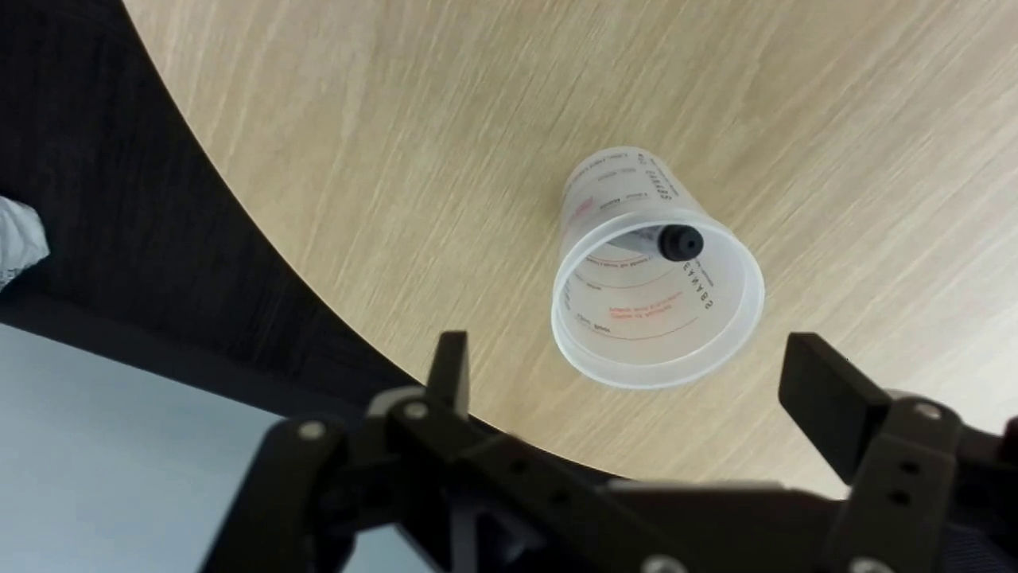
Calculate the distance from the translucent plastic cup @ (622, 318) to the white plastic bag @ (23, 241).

130.5 centimeters

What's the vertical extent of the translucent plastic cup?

11.0 centimeters

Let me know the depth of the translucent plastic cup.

28.8 centimeters

